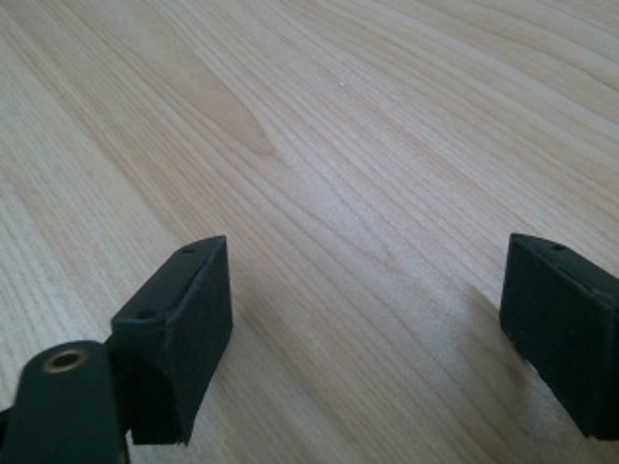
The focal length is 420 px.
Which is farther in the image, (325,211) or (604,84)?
(604,84)

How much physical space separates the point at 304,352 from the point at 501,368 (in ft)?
0.15

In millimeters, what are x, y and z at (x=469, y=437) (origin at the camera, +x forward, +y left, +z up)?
(89, -34, -44)

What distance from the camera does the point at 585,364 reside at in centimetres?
6.4

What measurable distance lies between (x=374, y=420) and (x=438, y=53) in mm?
128

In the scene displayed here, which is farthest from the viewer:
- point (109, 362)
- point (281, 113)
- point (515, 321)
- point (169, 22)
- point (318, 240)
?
point (169, 22)

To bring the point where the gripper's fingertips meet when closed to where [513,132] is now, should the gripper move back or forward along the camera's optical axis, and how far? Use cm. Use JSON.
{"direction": "forward", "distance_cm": 2.0}

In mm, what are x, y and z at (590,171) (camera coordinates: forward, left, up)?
(123, -85, 19)

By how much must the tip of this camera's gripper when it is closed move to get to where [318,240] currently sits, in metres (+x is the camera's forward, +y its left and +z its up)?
(0.003, 0.012, 0.004)

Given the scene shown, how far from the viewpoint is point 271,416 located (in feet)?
0.31

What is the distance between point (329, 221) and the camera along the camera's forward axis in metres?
0.12

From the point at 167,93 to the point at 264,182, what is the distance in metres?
0.05

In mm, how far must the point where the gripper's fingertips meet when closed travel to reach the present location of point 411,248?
13

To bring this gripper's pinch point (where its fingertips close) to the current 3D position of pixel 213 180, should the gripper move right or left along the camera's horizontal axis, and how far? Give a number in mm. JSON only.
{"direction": "left", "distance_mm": 43}

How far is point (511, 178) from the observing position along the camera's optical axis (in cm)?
12.2

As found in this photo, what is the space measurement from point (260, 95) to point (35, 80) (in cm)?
8.1

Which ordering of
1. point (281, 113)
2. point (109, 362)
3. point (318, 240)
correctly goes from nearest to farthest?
point (109, 362)
point (318, 240)
point (281, 113)

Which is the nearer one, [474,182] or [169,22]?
[474,182]

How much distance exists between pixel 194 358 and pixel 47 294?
6.3cm

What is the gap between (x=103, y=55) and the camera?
159mm

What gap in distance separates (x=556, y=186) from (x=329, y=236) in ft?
0.23

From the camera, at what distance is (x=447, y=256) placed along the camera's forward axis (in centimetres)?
11.1

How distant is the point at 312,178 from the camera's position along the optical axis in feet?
0.41

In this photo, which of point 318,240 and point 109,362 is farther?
point 318,240

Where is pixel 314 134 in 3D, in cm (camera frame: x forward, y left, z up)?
(13.5, -0.2, 3.1)

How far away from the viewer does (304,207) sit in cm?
12.1

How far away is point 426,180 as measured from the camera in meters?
0.12
